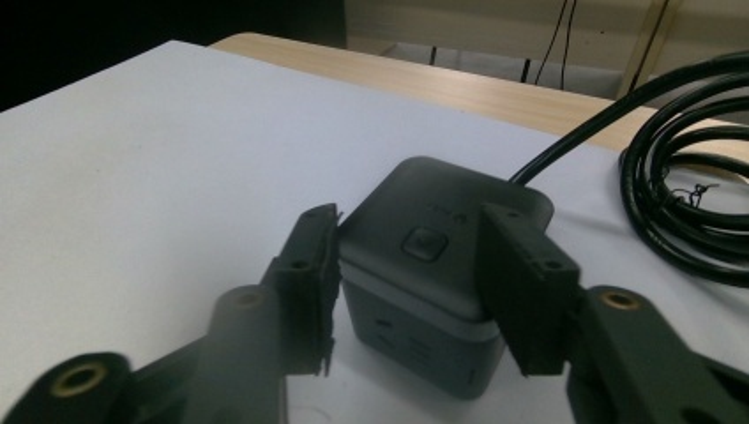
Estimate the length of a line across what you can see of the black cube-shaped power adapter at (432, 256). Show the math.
Actual span ≈ 7.6 cm
Opposite edges: (396, 359), (465, 168)
Apparent span = √((465 − 396)² + (359 − 168)²) = 203 px
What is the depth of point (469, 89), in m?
0.344
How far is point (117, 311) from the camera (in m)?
0.184
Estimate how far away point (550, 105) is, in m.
0.312
